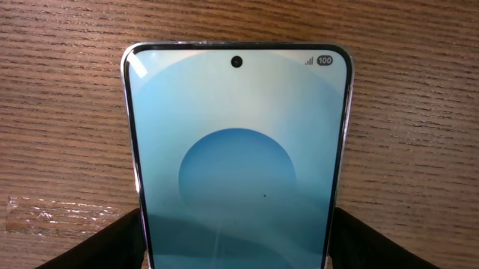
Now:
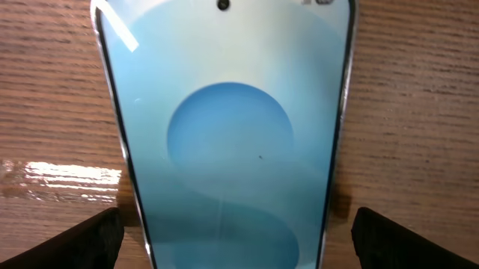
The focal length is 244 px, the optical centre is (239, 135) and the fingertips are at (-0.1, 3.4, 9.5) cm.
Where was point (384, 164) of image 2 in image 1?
[367, 209]
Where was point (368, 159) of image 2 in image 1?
[352, 204]
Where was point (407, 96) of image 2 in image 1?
[385, 148]
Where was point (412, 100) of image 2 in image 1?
[390, 151]
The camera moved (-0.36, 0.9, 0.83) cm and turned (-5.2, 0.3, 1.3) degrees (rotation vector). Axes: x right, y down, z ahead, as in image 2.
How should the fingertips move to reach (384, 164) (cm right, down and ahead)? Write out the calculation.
In image 1: (367, 209)
Lens distortion: small
With the camera's turn undone = (367, 209) rotated by (5.2, -0.3, -1.3) degrees = (364, 182)
Parallax in x = 364 - 384 = -20 px
Pixels from centre = 364 - 239 = 125 px
Depth = (focal length * move right - pixels from centre * move ahead) / parallax = (244 * (-0.36) - 125 * 0.83) / (-20) = (-87.84 - 103.75) / (-20) = -191.59 / (-20) = 9.6 cm
Right of the camera = (x - centre x) * depth / focal length = (384 - 239) * 9.6 / 244 = 5.7 cm
Down from the camera = (y - centre y) * depth / focal length = (164 - 135) * 9.6 / 244 = 1.1 cm
Offset = (right, down, depth) - fingertips = (5.7, 1.1, 9.6) - (-0.1, 3.4, 9.5) = (5.8, -2.3, 0.1) cm
Between the fingers? no
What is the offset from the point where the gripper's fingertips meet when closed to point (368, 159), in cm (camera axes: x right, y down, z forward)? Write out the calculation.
In image 1: (352, 204)
Lens distortion: small
With the camera's turn undone = (352, 204) rotated by (5.2, -0.3, -1.3) degrees = (349, 178)
Parallax in x = 349 - 368 = -19 px
Pixels from centre = 349 - 239 = 110 px
Depth = (focal length * move right - pixels from centre * move ahead) / parallax = (244 * (-0.36) - 110 * 0.83) / (-19) = (-87.84 - 91.3) / (-19) = -179.14 / (-19) = 9.4 cm
Right of the camera = (x - centre x) * depth / focal length = (368 - 239) * 9.4 / 244 = 5.0 cm
Down from the camera = (y - centre y) * depth / focal length = (159 - 135) * 9.4 / 244 = 0.9 cm
Offset = (right, down, depth) - fingertips = (5.0, 0.9, 9.4) - (-0.1, 3.4, 9.5) = (5.1, -2.5, -0.1) cm
Between the fingers? no
